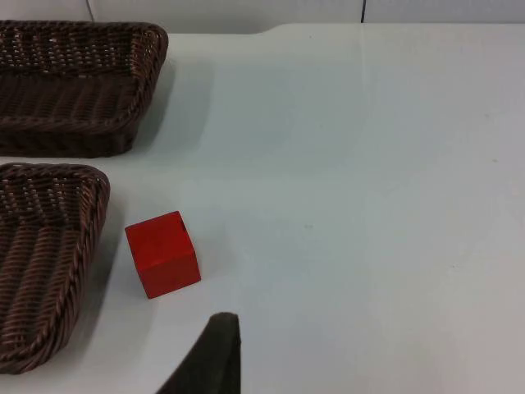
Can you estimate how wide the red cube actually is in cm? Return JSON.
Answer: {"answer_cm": 4.7}
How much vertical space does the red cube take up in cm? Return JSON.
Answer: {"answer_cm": 4.9}
